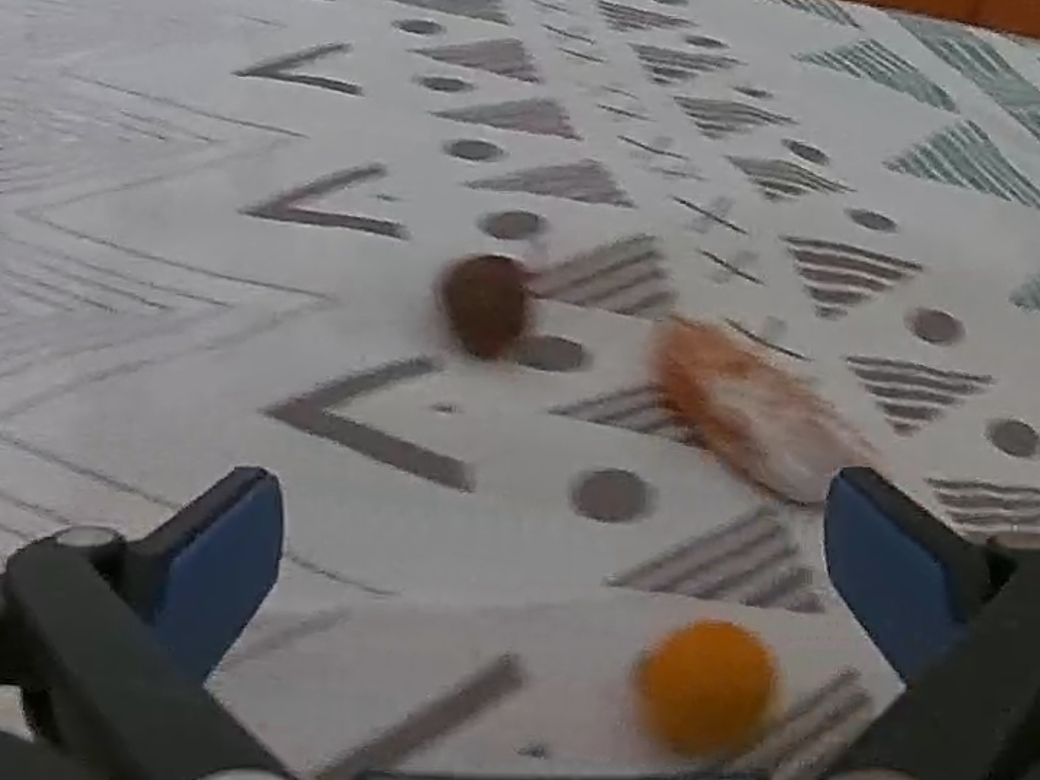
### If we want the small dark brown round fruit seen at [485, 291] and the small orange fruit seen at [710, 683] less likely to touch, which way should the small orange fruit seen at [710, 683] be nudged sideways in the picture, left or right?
right

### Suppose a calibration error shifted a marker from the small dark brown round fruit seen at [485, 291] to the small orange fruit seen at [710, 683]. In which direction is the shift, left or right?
right

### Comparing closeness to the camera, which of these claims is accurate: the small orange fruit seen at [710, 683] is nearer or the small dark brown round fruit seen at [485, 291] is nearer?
the small orange fruit is nearer

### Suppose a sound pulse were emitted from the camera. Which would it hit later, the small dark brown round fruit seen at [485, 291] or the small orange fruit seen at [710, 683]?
the small dark brown round fruit

